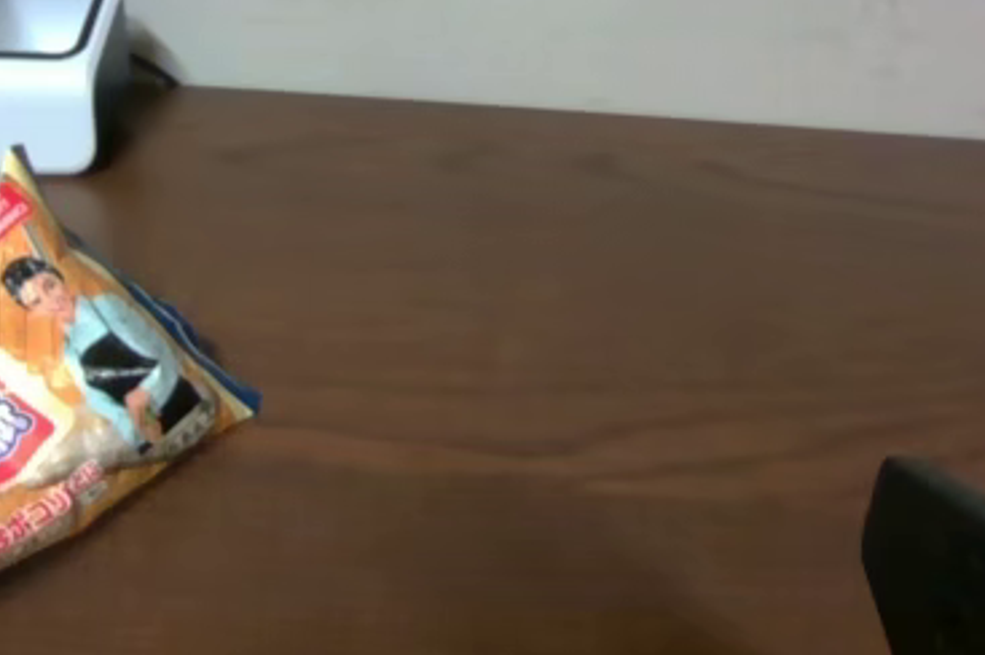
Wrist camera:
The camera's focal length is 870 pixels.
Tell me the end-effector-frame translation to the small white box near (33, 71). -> left: 20.2 cm; down: 4.3 cm; forward: 38.6 cm
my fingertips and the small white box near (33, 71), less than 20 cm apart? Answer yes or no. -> no
